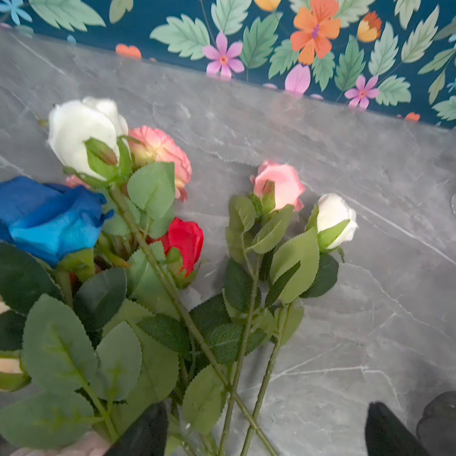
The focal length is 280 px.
Which of the pink rose seen at (281, 174) or the red rose seen at (185, 236) would a right-to-left scan of the image pass over second?
(A) the red rose (B) the pink rose
(A) the red rose
With two side-by-side cameras at this spot, which would have the smaller pixel offset between views: the white rose seen at (83, 119) or the pink rose seen at (281, 174)?
(A) the pink rose (B) the white rose
(A) the pink rose
Would swinging the camera right bring the white rose seen at (83, 119) closer to the middle of the image?
(A) no (B) yes
(A) no
Would the white rose seen at (83, 119) need a longer hook than the pink rose seen at (281, 174) to pull it in to the camera?
(A) yes (B) no
(B) no
If the robot finishes with the red rose seen at (185, 236) and moves on to the white rose seen at (83, 119), is its sideways motion in the image to the left or right?
(A) left (B) right
(A) left
